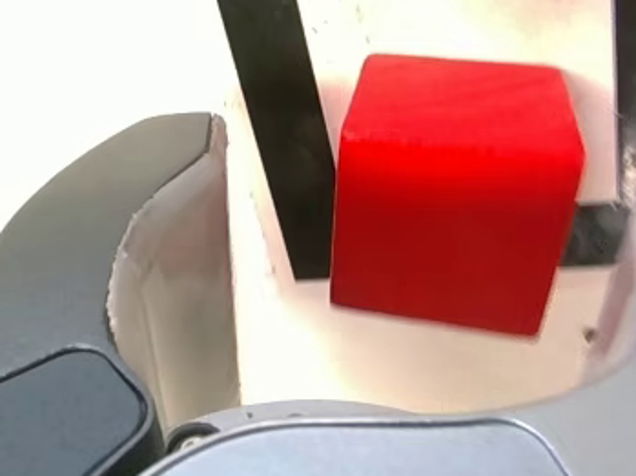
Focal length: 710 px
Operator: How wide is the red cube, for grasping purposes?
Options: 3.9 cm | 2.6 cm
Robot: 3.9 cm
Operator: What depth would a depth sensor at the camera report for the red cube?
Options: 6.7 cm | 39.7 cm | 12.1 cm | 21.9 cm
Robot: 12.1 cm
